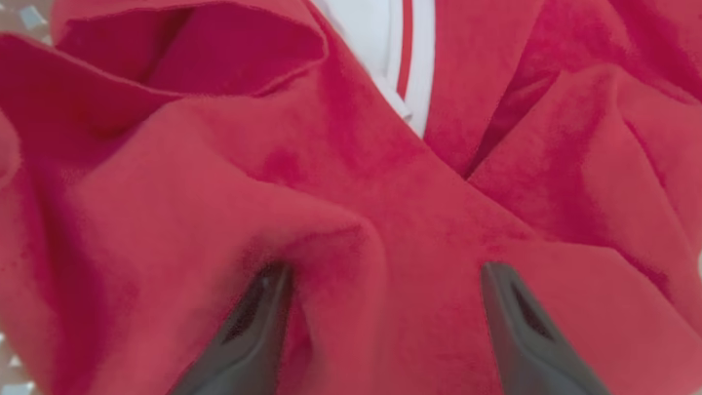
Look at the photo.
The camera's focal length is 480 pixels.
Question: the surface at [434, 135] further than 0.08 metres from cam
(Y/N)
Answer: Y

Question: Which is further off, the surface at [565, 385] or the surface at [529, 108]?
Answer: the surface at [529, 108]

Question: distance from camera to the surface at [581, 93]?
Answer: around 0.131 metres

Question: How far does the surface at [468, 19] lie from the point of view of this shot?
Answer: around 0.144 metres

Question: Guess how far the surface at [656, 45] is from the lens.
Answer: around 0.135 metres

Question: I'd like to know the distance between the surface at [678, 126] and the surface at [565, 385].
Answer: around 0.097 metres

Question: Checking: how far is the surface at [581, 93] from the surface at [468, 19]?
Answer: around 0.041 metres

